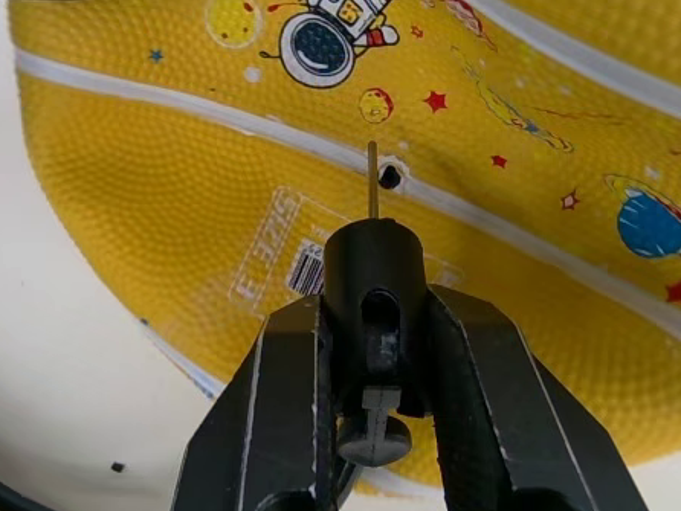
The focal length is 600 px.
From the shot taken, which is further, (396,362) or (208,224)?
(208,224)

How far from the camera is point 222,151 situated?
0.481ft

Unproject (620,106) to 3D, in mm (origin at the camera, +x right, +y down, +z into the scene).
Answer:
(43, -23, 93)

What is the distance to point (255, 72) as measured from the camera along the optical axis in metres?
0.14

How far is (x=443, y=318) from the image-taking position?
0.09 m

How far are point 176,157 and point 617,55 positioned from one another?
9.9cm

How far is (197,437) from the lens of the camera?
6.6 centimetres

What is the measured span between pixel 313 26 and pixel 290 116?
0.071 ft

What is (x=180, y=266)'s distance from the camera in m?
0.14

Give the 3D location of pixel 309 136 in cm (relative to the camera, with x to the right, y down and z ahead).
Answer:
(-0.8, -2.8, 14.5)

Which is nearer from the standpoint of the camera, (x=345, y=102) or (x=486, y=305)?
(x=486, y=305)

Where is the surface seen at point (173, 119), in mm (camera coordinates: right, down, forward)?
(-40, -33, 145)

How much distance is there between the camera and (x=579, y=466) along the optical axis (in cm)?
6.3

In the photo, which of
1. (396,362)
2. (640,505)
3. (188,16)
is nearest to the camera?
(640,505)

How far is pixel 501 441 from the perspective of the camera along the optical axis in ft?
0.21

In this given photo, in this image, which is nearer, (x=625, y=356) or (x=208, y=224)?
(x=625, y=356)

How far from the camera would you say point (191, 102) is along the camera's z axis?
0.470 ft

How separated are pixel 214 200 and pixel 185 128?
0.02m

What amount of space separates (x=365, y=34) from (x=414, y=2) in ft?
0.05

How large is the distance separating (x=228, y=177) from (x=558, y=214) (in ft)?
0.25

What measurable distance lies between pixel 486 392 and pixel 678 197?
0.06 metres

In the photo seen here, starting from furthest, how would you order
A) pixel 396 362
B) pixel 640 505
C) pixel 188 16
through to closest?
pixel 188 16 > pixel 396 362 > pixel 640 505

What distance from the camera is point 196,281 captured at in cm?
14.3
